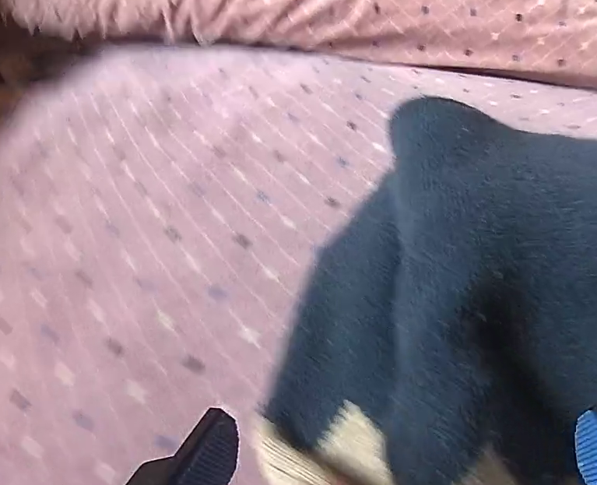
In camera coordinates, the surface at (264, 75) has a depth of 19.8 in.
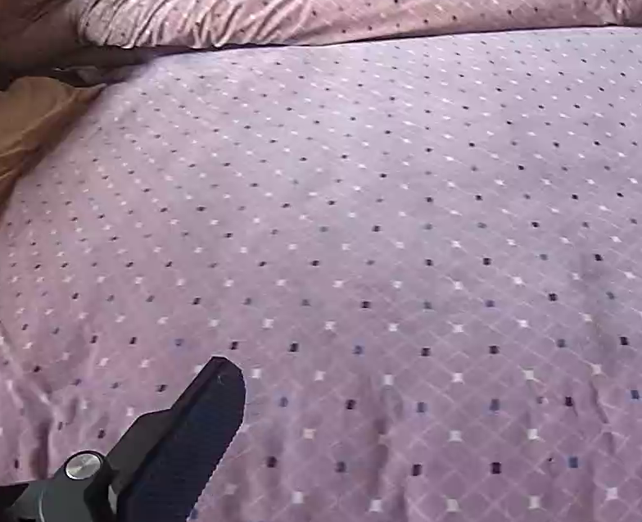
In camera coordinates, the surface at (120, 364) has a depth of 16.9 in.
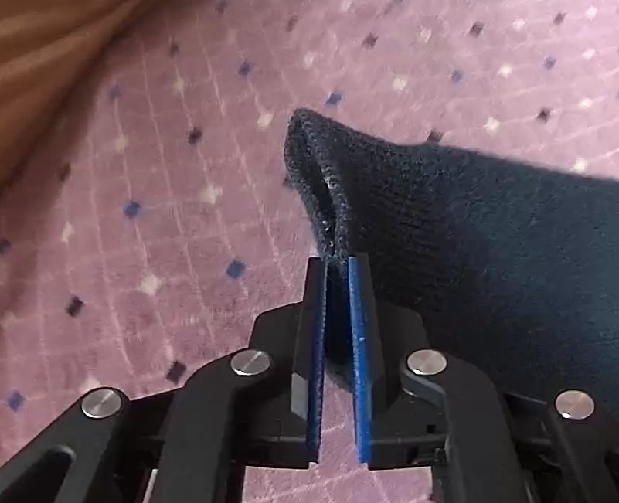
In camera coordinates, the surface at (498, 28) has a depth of 10.1 in.
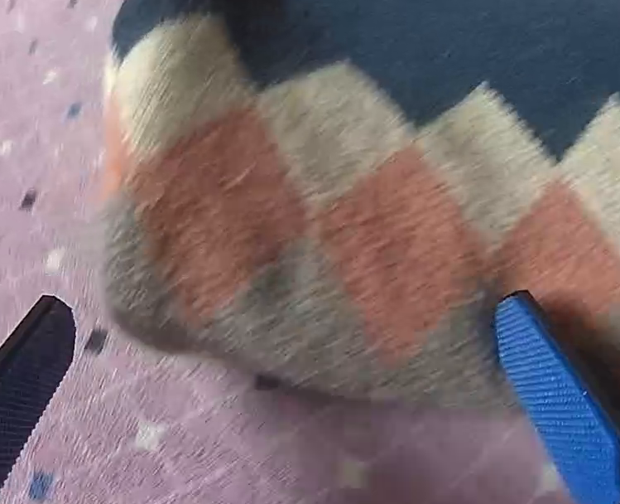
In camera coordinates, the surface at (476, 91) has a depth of 5.5 in.
